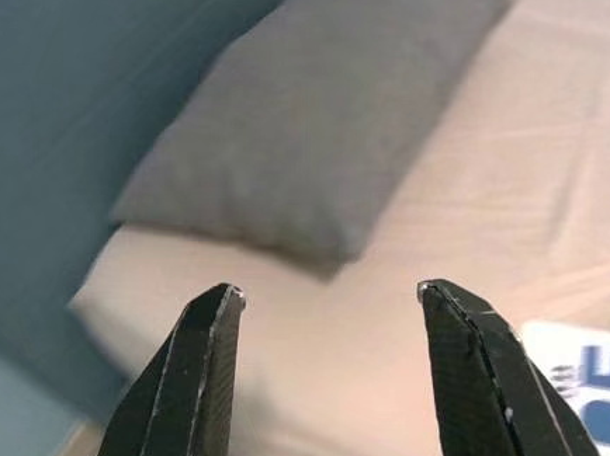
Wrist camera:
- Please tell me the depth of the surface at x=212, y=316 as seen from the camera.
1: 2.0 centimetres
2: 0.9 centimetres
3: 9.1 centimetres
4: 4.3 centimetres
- 3: 9.1 centimetres
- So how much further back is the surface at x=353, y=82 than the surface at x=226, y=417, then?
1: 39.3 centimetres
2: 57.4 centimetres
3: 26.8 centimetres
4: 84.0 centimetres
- 1: 39.3 centimetres
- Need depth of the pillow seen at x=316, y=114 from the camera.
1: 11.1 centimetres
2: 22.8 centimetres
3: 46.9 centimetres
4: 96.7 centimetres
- 3: 46.9 centimetres
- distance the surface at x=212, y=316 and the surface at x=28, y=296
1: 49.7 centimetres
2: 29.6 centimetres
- 1: 49.7 centimetres
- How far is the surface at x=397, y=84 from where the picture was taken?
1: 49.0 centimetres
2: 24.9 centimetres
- 1: 49.0 centimetres
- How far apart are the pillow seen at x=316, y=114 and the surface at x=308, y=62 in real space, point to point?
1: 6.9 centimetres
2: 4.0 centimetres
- 1: 6.9 centimetres
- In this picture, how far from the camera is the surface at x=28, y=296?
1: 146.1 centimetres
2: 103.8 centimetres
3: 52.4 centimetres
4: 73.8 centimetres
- 3: 52.4 centimetres
